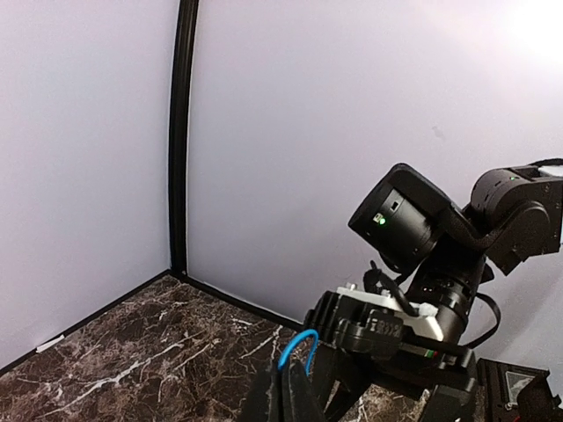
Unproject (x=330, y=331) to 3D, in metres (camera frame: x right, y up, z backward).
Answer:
(0.026, -0.054, -0.129)

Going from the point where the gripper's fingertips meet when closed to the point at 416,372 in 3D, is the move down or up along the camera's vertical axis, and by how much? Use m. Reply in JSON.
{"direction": "down", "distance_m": 0.042}

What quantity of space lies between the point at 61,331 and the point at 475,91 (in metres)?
0.823

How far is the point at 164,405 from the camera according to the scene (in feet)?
1.144

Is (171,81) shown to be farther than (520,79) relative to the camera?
Yes

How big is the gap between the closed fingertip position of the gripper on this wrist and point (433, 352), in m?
0.117

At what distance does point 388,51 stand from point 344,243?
33.7 cm

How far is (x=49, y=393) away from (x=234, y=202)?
0.496m

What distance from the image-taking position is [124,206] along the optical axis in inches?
21.77

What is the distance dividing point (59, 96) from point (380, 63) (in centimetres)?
50.8

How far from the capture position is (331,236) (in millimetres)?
539

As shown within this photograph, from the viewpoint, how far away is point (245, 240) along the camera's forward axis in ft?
2.073

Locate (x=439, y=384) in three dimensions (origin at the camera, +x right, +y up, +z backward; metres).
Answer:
(0.096, -0.100, -0.137)

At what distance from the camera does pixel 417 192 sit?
0.199 m

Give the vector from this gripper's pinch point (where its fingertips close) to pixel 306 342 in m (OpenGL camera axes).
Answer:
(0.056, -0.181, -0.417)

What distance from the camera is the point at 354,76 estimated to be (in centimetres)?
44.1

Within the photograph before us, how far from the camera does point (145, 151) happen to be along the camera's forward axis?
1.873 ft

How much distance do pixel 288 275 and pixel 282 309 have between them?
0.089 m

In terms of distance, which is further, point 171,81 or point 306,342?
point 171,81

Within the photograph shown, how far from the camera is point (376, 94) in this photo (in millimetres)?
434

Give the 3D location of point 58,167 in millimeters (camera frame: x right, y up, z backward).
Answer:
(-349, 72, -400)

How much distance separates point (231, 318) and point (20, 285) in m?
0.394

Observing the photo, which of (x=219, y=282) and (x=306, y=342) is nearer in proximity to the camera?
(x=306, y=342)

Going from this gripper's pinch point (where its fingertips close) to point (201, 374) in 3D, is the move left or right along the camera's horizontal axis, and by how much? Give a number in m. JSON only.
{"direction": "left", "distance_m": 0.116}

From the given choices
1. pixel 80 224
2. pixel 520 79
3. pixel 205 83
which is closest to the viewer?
pixel 520 79

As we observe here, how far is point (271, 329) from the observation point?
53.8 cm

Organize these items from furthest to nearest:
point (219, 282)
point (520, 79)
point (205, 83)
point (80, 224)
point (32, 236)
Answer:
1. point (219, 282)
2. point (205, 83)
3. point (80, 224)
4. point (32, 236)
5. point (520, 79)
